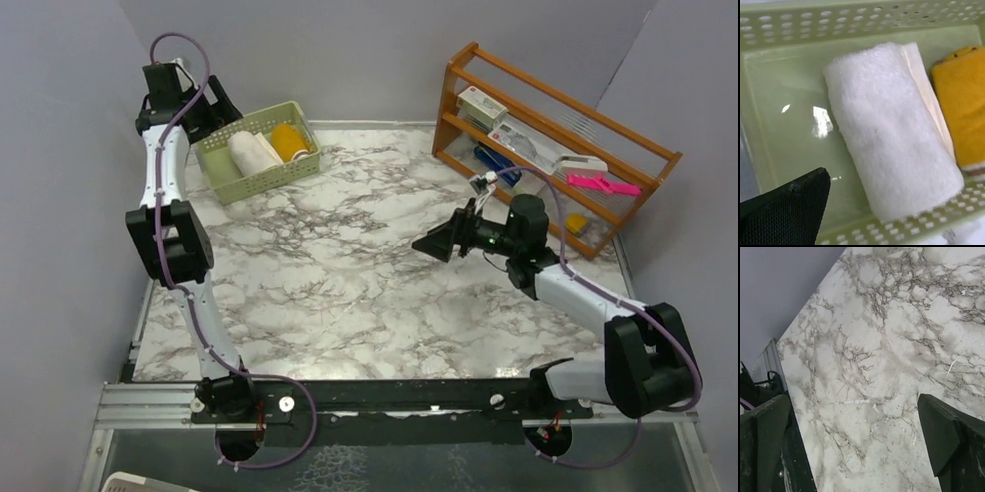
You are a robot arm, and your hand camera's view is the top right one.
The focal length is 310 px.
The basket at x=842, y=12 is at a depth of 26.6 centimetres.
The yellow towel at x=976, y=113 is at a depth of 30.5 centimetres.
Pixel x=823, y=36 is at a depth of 31.1 centimetres.
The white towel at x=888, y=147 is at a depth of 27.4 centimetres.
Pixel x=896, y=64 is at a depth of 27.7 centimetres.
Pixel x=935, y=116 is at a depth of 30.8 centimetres.
